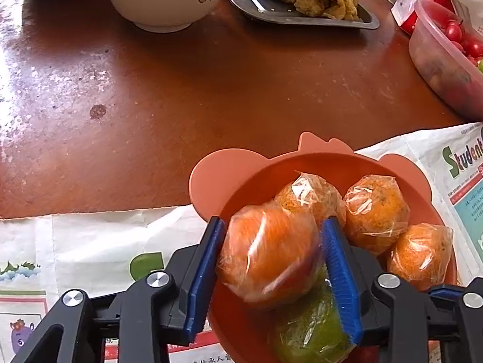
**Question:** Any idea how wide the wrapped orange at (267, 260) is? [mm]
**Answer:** 37

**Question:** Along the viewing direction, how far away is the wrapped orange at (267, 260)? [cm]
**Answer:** 9.8

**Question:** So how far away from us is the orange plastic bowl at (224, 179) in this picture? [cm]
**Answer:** 14.3

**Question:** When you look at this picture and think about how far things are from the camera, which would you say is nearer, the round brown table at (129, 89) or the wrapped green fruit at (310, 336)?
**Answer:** wrapped green fruit

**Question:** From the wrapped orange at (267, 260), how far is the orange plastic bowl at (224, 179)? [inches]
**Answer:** 2.2

